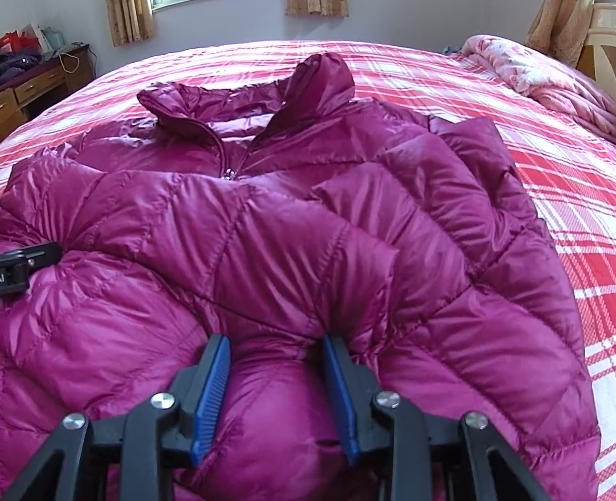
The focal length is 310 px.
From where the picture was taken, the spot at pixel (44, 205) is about sixteen centimetres away.
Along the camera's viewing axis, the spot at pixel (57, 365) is nine centimetres out.
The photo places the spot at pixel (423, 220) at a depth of fourteen centimetres.
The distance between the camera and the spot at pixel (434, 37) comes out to one hundred forty-nine centimetres.
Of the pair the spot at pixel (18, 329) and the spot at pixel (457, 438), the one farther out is the spot at pixel (18, 329).
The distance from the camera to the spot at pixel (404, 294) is twelve centimetres.
